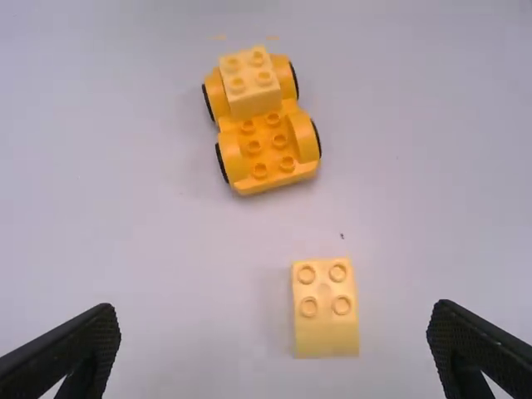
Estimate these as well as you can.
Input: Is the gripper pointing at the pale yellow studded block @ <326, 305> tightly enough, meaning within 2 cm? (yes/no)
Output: No
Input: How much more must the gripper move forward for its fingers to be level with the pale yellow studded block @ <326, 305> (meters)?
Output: 0.051 m
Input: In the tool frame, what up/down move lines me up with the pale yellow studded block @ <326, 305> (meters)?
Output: 0.043 m down
